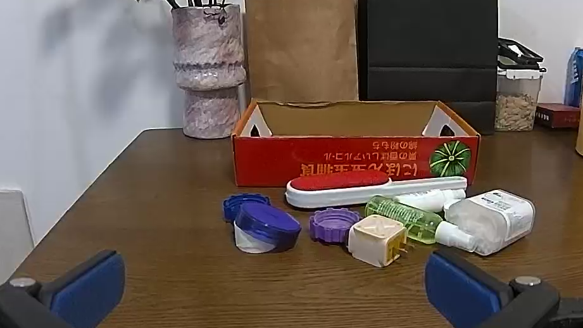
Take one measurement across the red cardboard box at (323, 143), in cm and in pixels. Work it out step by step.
Physical size ≈ 32.8 cm
Endpoints: (233, 143), (478, 143)
Size in pixels = 478 − 233 = 245 px
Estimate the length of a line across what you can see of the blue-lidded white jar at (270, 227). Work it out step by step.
Physical size ≈ 6.7 cm
Endpoints: (233, 227), (300, 227)
Size in pixels = 300 − 233 = 67 px
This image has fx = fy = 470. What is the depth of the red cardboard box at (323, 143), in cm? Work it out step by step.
Distance from the camera = focal length × physical size ÷ size in pixels = 470 × 32.8 ÷ 245 = 62.9 cm
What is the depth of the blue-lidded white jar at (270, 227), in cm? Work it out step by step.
Distance from the camera = focal length × physical size ÷ size in pixels = 470 × 6.7 ÷ 67 = 47.0 cm
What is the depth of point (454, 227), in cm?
44.3
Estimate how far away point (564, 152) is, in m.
0.72
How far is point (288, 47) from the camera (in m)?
0.87
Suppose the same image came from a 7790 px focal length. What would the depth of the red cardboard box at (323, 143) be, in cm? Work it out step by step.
Distance from the camera = focal length × physical size ÷ size in pixels = 7790 × 32.8 ÷ 245 = 1042.9 cm
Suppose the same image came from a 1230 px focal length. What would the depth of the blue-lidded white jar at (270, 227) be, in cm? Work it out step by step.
Distance from the camera = focal length × physical size ÷ size in pixels = 1230 × 6.7 ÷ 67 = 123.0 cm
